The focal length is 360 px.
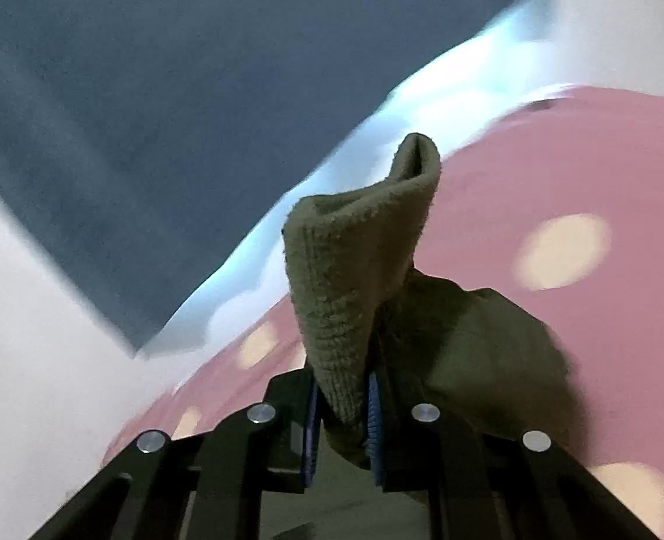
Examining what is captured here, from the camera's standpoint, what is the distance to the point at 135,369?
0.987 meters

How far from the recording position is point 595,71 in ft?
2.156

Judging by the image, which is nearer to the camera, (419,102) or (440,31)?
(440,31)

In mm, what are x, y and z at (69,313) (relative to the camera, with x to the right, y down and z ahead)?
(-805, 136, 888)

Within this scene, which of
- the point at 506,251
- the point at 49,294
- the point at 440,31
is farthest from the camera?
the point at 49,294

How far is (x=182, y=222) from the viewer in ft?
2.321

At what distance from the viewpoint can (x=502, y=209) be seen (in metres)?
0.437

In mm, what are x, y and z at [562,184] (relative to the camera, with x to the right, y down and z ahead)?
(290, -107, 380)

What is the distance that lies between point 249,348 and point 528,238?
547 mm

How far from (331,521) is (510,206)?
43.3cm

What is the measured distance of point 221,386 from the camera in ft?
2.262

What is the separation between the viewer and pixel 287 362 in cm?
57.9

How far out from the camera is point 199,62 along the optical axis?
0.560 m

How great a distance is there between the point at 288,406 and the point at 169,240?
731 millimetres

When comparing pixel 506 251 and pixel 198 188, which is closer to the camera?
pixel 506 251

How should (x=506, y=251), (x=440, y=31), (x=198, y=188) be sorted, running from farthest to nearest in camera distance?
(x=198, y=188), (x=440, y=31), (x=506, y=251)

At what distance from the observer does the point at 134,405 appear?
1054 mm

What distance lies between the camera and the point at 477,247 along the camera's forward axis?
0.430 m

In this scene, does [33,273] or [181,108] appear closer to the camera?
[181,108]

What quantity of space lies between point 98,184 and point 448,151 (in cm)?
78.5

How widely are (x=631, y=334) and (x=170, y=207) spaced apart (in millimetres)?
772

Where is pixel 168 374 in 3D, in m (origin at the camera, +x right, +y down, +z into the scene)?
(-0.504, 0.323, 0.999)

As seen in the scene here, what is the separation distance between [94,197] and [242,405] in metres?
0.540
